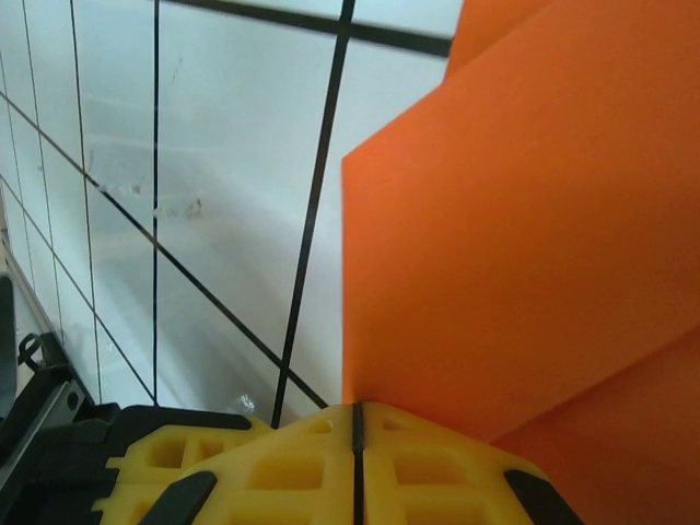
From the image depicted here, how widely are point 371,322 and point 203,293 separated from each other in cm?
10.3

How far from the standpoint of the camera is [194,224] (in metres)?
0.168

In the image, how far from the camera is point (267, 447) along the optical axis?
7.1 cm

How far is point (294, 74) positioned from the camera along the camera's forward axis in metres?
0.112

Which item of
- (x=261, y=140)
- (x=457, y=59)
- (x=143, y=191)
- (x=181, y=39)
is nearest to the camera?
(x=457, y=59)

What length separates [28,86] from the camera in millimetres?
311

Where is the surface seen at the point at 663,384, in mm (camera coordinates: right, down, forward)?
(46, 17, 63)

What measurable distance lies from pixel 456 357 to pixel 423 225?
0.082 feet

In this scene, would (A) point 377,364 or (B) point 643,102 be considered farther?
(A) point 377,364

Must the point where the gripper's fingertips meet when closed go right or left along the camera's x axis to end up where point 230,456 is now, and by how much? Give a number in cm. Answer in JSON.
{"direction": "left", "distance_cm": 2.1}

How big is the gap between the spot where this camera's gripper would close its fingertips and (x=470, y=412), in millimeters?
25

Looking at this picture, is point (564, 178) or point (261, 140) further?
point (261, 140)

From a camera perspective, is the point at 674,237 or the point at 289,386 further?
the point at 289,386

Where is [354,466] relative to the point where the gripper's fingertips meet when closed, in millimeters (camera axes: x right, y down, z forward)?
(-1, -3, -26)

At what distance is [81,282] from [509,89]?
13.09 inches

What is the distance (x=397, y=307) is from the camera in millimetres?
87

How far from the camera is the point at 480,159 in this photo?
2.81 inches

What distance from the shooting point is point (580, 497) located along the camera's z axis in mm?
76

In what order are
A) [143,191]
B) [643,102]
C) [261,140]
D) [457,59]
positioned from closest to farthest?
[643,102] < [457,59] < [261,140] < [143,191]

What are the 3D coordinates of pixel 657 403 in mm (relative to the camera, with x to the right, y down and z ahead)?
(47, 21, 65)

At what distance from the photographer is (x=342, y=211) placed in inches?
4.31

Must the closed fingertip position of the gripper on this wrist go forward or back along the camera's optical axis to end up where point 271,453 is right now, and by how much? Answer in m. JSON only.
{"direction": "back", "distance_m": 0.023}

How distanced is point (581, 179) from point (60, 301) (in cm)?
42.8

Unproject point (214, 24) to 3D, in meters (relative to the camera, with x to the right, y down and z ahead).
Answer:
(-0.042, -0.075, 0.133)

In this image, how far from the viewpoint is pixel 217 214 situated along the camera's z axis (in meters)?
0.154

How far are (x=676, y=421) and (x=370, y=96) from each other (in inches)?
3.24

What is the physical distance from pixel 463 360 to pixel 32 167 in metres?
0.411
